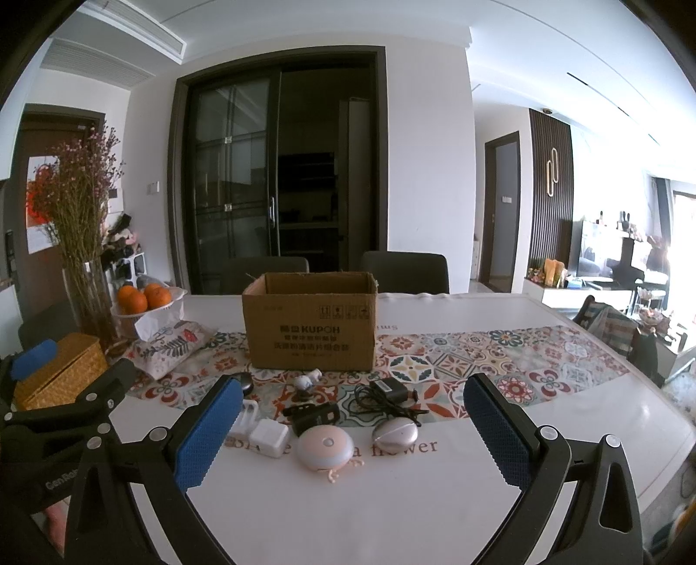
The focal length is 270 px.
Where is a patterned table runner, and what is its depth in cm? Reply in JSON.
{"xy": [533, 365], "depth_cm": 46.3}
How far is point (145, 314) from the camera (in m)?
0.42
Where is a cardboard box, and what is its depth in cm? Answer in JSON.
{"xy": [305, 320], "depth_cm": 44.0}
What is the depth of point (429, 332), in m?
0.63
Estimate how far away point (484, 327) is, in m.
0.65
